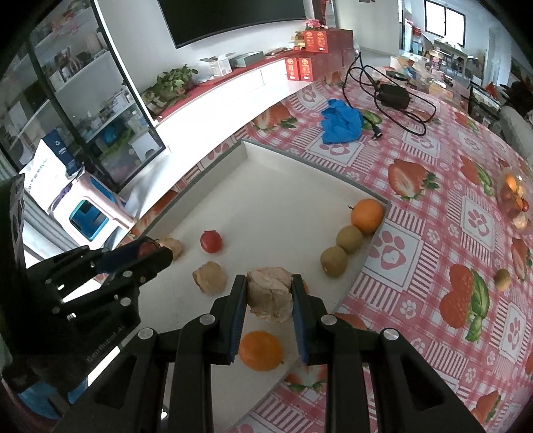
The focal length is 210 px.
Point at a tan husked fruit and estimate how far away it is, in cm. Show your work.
Position in the image: (333, 259)
Edge pixels: (321, 266), (347, 257)
Span in pixels = √((347 − 321)² + (266 − 257)²) = 28 px
Physical span ≈ 2.4 cm
Depth = focal length × physical span ÷ span in pixels = 210 × 2.4 ÷ 28 = 18.0 cm
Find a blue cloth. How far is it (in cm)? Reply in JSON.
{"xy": [343, 122], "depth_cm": 29.9}
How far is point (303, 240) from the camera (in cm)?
20.7
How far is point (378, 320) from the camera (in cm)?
15.5
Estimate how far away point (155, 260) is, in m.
0.142
